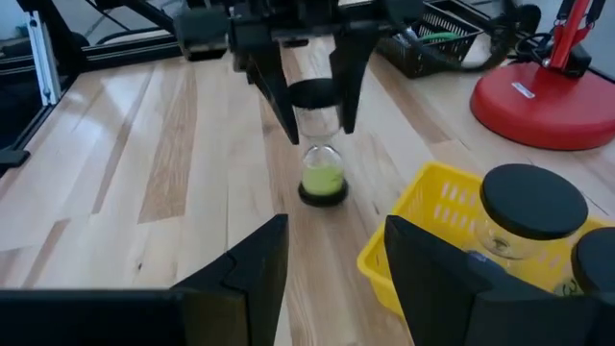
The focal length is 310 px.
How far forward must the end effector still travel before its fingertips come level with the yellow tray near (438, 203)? approximately 13.5 centimetres
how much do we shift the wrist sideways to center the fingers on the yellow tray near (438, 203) right by 9.5 centimetres
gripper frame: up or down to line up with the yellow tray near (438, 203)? down
